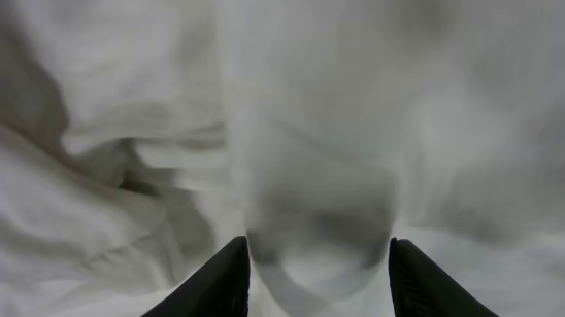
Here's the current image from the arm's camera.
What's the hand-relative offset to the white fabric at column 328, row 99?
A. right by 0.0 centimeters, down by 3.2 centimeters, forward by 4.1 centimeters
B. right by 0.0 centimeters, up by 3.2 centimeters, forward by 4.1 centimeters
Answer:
B.
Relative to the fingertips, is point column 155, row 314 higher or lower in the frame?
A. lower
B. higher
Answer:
A.
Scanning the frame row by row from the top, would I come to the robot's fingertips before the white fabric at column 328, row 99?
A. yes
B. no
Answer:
B.
